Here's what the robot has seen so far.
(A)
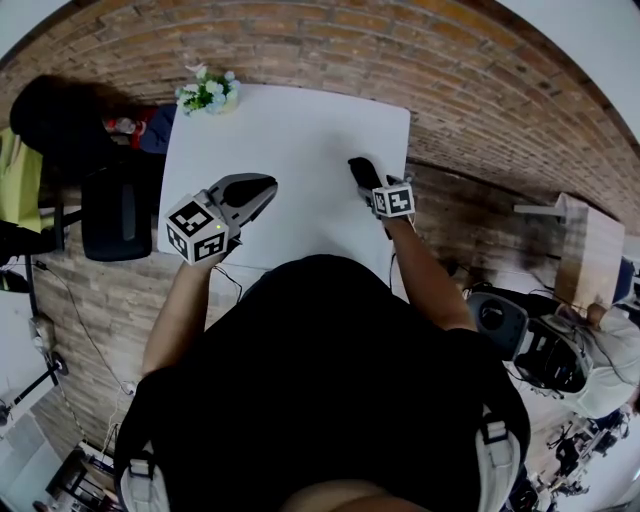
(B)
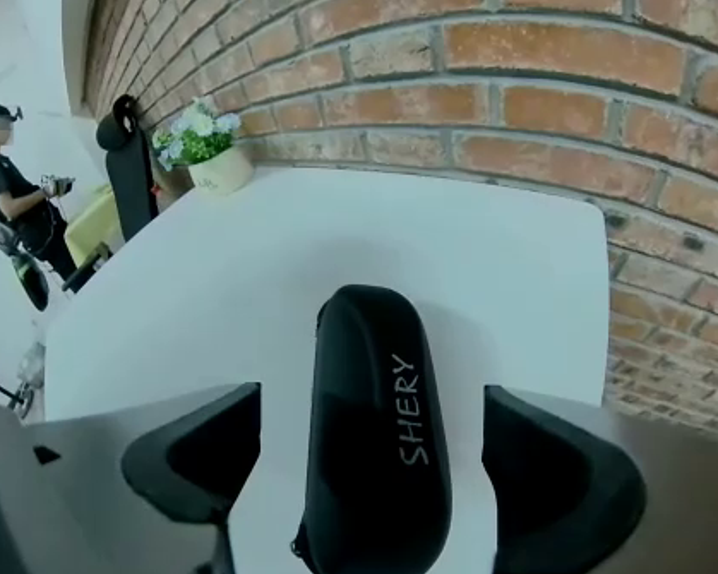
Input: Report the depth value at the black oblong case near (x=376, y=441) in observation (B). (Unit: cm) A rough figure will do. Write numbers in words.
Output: Ten centimetres
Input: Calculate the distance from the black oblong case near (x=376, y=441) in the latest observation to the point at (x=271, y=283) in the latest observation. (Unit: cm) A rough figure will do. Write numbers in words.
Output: Twenty-two centimetres
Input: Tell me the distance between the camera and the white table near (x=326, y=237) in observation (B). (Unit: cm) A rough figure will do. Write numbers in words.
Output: Thirty-one centimetres
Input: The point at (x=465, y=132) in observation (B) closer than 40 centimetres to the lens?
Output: Yes
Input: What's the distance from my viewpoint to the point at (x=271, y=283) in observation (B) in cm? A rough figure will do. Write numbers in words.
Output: Twenty-eight centimetres
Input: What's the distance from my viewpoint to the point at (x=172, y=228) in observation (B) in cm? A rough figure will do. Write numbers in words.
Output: Forty-five centimetres
